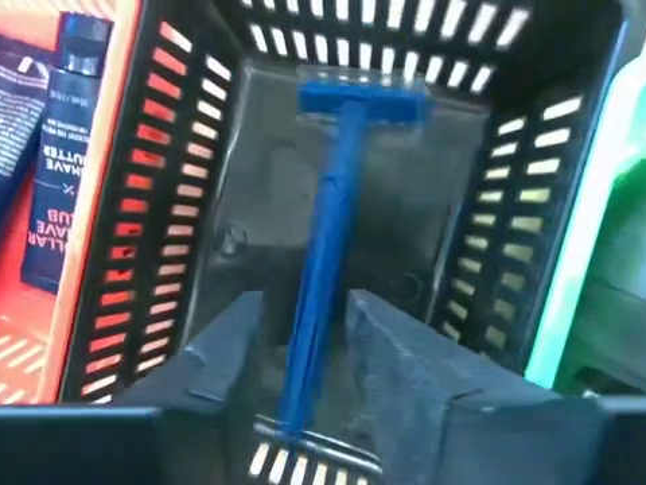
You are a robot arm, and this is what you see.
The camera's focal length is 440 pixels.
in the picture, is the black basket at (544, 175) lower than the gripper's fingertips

No.

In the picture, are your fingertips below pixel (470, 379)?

No.

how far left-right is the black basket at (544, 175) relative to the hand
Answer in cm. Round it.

Right: 5 cm.

